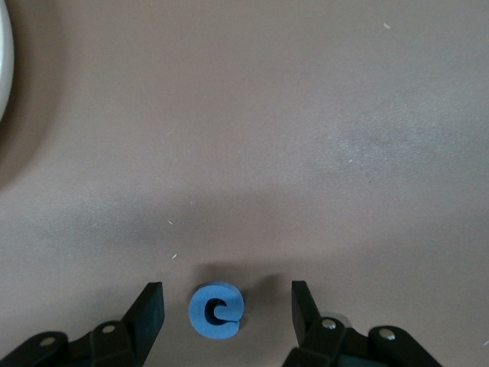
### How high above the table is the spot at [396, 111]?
Approx. 0.0 cm.

